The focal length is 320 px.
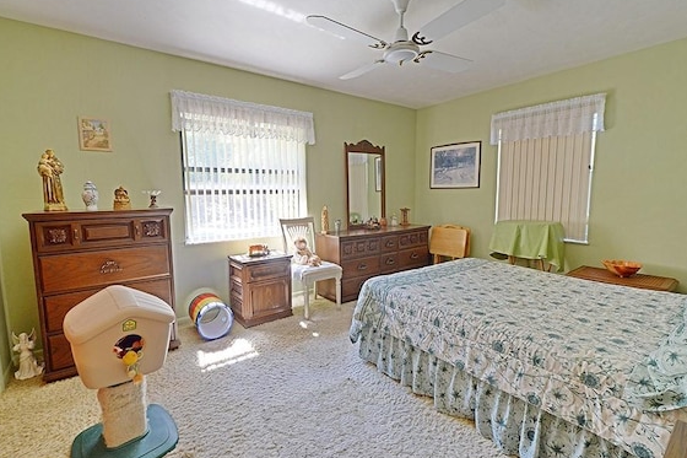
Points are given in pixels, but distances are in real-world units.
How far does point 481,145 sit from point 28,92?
4.69 meters

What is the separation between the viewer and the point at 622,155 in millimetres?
3240

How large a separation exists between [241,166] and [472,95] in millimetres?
3188

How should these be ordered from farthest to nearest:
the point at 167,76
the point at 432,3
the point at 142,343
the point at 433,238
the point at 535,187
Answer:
the point at 433,238
the point at 535,187
the point at 167,76
the point at 432,3
the point at 142,343

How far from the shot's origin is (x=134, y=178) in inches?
112

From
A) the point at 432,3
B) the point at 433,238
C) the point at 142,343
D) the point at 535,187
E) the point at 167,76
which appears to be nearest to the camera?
the point at 142,343

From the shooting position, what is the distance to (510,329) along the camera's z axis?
1.73 m

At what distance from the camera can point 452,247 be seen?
4.49 m

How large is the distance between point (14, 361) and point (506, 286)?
12.4ft

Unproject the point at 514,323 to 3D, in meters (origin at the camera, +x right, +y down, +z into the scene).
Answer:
(0.93, 0.51, 1.79)

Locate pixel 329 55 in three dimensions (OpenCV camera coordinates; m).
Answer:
(-0.14, -1.66, 3.04)

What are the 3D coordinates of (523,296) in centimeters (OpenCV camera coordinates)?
(121, 46, 223)

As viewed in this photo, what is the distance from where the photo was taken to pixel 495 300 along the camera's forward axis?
214cm

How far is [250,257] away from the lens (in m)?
3.28

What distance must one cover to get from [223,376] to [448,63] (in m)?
2.96

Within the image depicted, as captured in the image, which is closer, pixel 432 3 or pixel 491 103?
pixel 432 3

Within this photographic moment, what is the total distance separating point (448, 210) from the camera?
4.80 metres

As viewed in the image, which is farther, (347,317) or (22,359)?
(347,317)

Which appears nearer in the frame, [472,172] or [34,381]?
[34,381]

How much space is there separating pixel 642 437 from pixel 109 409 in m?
2.35

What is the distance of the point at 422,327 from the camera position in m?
2.09

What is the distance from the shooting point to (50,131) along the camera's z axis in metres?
2.47

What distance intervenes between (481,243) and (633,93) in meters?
2.18
